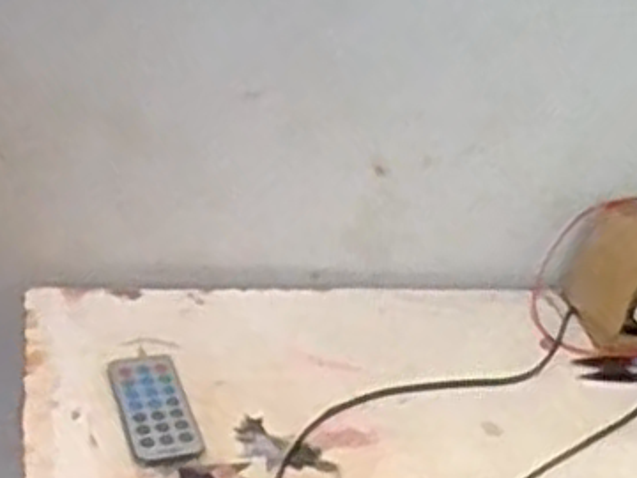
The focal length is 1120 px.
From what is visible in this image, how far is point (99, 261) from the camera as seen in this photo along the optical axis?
0.733 meters

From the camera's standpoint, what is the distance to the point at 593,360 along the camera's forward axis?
73.6cm

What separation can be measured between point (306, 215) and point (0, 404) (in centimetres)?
25.6

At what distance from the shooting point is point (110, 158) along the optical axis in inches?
27.11

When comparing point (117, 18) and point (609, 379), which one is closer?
point (117, 18)

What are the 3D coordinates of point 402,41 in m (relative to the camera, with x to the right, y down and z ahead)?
(0.052, -0.123, 0.697)

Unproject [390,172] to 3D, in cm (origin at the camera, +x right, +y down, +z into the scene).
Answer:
(4.7, -4.4, 73.9)

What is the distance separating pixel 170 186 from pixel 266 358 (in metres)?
0.127

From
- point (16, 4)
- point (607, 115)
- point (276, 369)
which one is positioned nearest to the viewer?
point (16, 4)

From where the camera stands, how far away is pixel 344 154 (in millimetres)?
726

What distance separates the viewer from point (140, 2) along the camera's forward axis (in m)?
0.612

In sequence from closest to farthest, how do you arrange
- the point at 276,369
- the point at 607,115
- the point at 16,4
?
the point at 16,4 → the point at 276,369 → the point at 607,115

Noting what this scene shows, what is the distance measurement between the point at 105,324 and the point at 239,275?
11.1 centimetres

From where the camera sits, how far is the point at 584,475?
645 mm

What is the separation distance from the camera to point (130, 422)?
2.032ft

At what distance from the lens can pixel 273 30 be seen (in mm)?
663

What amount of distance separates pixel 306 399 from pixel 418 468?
0.251ft

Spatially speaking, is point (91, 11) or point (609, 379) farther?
point (609, 379)

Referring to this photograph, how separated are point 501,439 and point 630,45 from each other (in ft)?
0.873

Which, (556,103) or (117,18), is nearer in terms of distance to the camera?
(117,18)

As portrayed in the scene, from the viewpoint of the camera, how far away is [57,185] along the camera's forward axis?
0.694m

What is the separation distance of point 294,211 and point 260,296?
6.1cm

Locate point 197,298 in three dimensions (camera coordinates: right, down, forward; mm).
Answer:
(-79, 39, 725)
